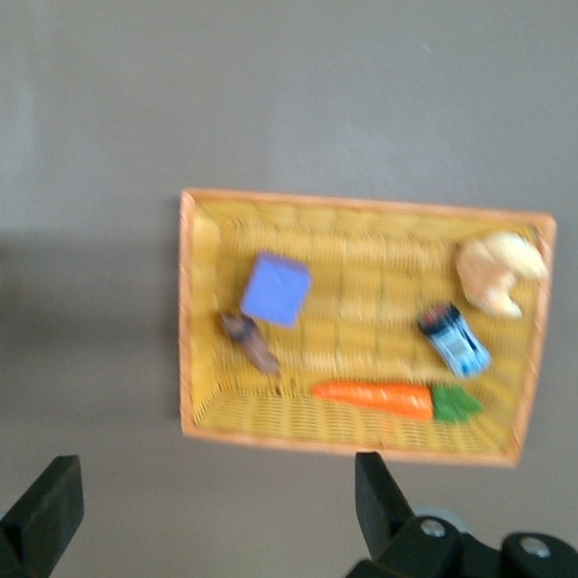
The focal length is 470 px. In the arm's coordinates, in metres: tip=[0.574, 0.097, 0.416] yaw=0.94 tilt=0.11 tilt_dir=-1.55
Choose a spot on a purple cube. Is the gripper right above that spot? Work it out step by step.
Purple cube: pixel (278, 285)
Spot straight below the gripper: (265, 288)
Error right in the picture ≈ 0.015 m
Error up in the picture ≈ 0.002 m
Picture right, in the arm's axes = (cos(yaw), sin(yaw)) = (cos(0.94), sin(0.94)) = (0.590, 0.808)
Picture up, in the arm's axes = (-sin(yaw), cos(yaw)) = (-0.808, 0.590)
Move = error right × picture right + error up × picture up = 0.015 × (0.590, 0.808) + 0.002 × (-0.808, 0.590) = (0.007, 0.013) m
Goal = tip + move = (0.574, 0.097) + (0.007, 0.013) = (0.581, 0.110) m
Distance to move = √(0.007² + 0.013²) = 0.015 m
Lined up (within 0.02 m)? 0.015 < 0.02, so yes
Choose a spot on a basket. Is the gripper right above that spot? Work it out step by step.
Basket: pixel (377, 258)
Spot straight below the gripper: (265, 288)
Error right in the picture ≈ 0.129 m
Error up in the picture ≈ 0.025 m
Picture right, in the arm's axes = (cos(yaw), sin(yaw)) = (cos(0.94), sin(0.94)) = (0.590, 0.808)
Picture up, in the arm's axes = (-sin(yaw), cos(yaw)) = (-0.808, 0.590)
Move = error right × picture right + error up × picture up = 0.129 × (0.590, 0.808) + 0.025 × (-0.808, 0.590) = (0.056, 0.119) m
Goal = tip + move = (0.574, 0.097) + (0.056, 0.119) = (0.630, 0.216) m
Distance to move = √(0.056² + 0.119²) = 0.132 m
Lined up (within 0.02 m)? 0.132 ≥ 0.02, so no
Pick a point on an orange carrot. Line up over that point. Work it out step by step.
Orange carrot: pixel (410, 400)
Spot straight below the gripper: (265, 288)
Error right in the picture ≈ 0.169 m
Error up in the picture ≈ -0.142 m
Picture right, in the arm's axes = (cos(yaw), sin(yaw)) = (cos(0.94), sin(0.94)) = (0.590, 0.808)
Picture up, in the arm's axes = (-sin(yaw), cos(yaw)) = (-0.808, 0.590)
Move = error right × picture right + error up × picture up = 0.169 × (0.590, 0.808) + (-0.142) × (-0.808, 0.590) = (0.214, 0.053) m
Goal = tip + move = (0.574, 0.097) + (0.214, 0.053) = (0.788, 0.150) m
Distance to move = √(0.214² + 0.053²) = 0.220 m
Lined up to begin with (within 0.02 m)? 0.220 ≥ 0.02, so no
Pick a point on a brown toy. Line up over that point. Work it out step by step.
Brown toy: pixel (490, 261)
Spot straight below the gripper: (265, 288)
Error right in the picture ≈ 0.236 m
Error up in the picture ≈ 0.028 m
Picture right, in the arm's axes = (cos(yaw), sin(yaw)) = (cos(0.94), sin(0.94)) = (0.590, 0.808)
Picture up, in the arm's axes = (-sin(yaw), cos(yaw)) = (-0.808, 0.590)
Move = error right × picture right + error up × picture up = 0.236 × (0.590, 0.808) + 0.028 × (-0.808, 0.590) = (0.117, 0.207) m
Goal = tip + move = (0.574, 0.097) + (0.117, 0.207) = (0.691, 0.304) m
Distance to move = √(0.117² + 0.207²) = 0.238 m
Lined up to begin with (within 0.02 m)? 0.238 ≥ 0.02, so no
